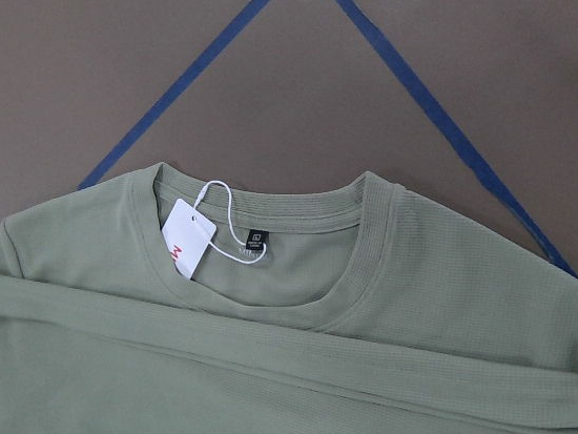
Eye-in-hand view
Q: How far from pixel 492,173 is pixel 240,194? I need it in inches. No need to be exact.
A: 7 in
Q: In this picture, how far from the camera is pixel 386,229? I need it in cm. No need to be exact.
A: 31 cm
